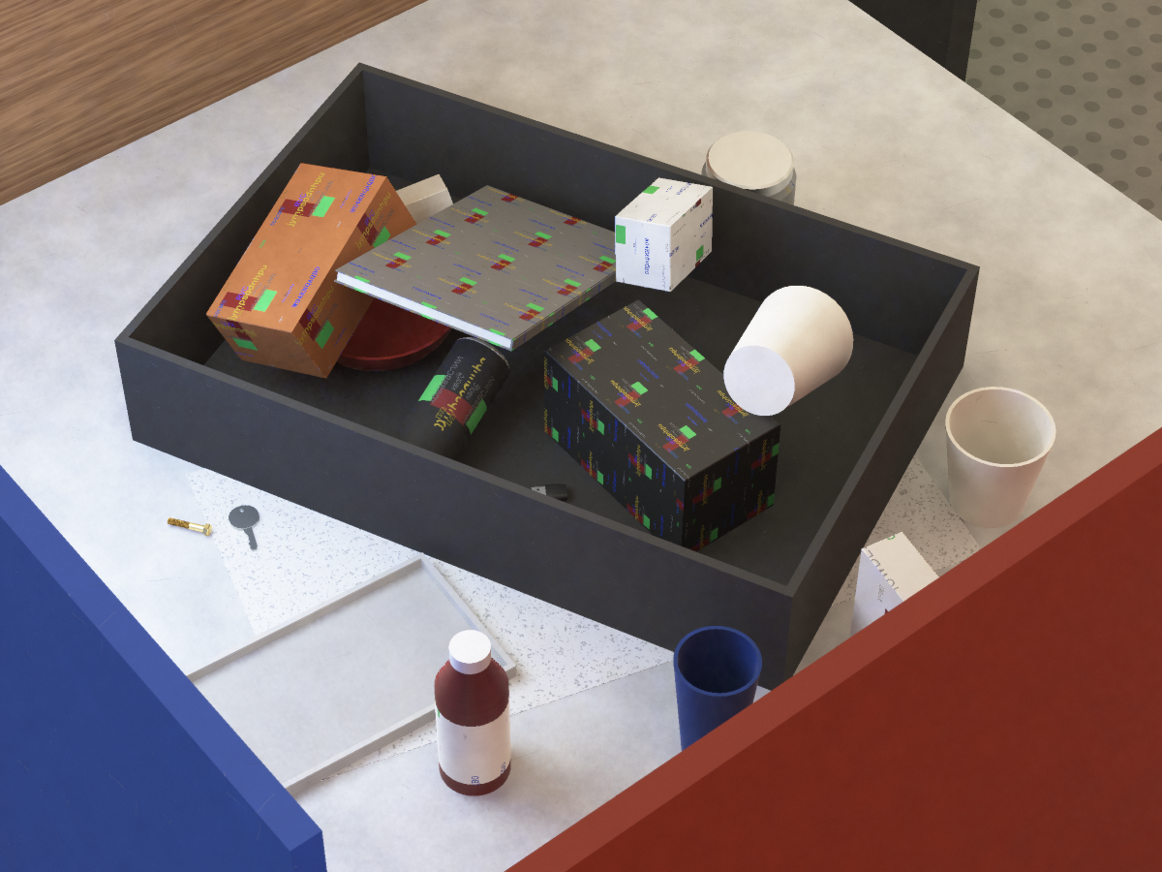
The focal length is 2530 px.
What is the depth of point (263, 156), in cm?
239.5
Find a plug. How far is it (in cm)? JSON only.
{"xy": [553, 490], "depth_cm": 209.5}
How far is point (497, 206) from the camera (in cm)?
222.2
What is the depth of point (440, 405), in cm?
208.2
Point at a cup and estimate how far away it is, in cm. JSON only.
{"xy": [788, 350], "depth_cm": 200.8}
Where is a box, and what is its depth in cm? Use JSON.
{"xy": [299, 264], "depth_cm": 209.5}
